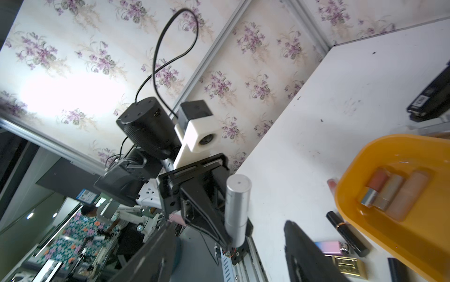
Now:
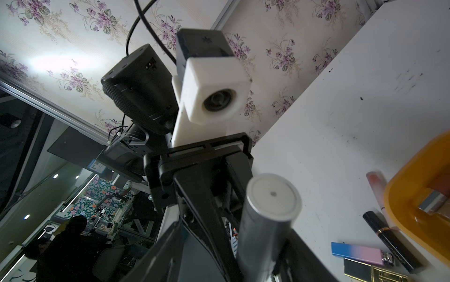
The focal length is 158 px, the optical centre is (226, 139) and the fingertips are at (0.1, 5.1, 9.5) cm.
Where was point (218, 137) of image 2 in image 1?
[204, 158]
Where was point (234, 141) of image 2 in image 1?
[215, 159]
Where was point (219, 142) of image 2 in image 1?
[205, 161]
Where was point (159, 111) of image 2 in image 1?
[160, 143]
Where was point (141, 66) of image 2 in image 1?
[151, 114]
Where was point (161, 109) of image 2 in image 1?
[161, 142]
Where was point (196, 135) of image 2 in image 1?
[192, 159]
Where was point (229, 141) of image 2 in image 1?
[212, 160]
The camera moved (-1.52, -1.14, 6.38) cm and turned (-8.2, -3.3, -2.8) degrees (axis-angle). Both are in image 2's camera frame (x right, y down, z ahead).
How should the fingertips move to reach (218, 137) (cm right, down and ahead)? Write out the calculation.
In image 1: (204, 158)
Lens distortion: small, but non-square pixels can throw off triangulation
Depth ≈ 14.5 cm
Right of the camera = (x - centre x) · depth / focal length = (218 - 226) · 14.5 / 158 = -0.7 cm
Down from the camera = (y - centre y) · depth / focal length = (137 - 139) · 14.5 / 158 = -0.2 cm
Offset = (right, down, depth) - fingertips = (-0.7, -0.2, 14.5) - (0.1, 5.1, 9.5) = (-0.8, -5.3, 5.0) cm
Would closing now pinch that exact spot? no
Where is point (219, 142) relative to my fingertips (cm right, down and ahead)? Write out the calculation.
In image 1: (205, 161)
Lens distortion: small
Without the rotation = (205, 161) rotated by (8.2, 3.3, 2.8) degrees = (214, 137)
Shift in x = 214 - 219 = -5 px, too small to triangulate
Depth ≈ 14.3 cm
Right of the camera = (x - centre x) · depth / focal length = (219 - 226) · 14.3 / 158 = -0.6 cm
Down from the camera = (y - centre y) · depth / focal length = (142 - 139) · 14.3 / 158 = 0.3 cm
Offset = (right, down, depth) - fingertips = (-0.6, 0.3, 14.3) - (0.1, 5.1, 9.5) = (-0.7, -4.8, 4.8) cm
Would closing now pinch that exact spot? no
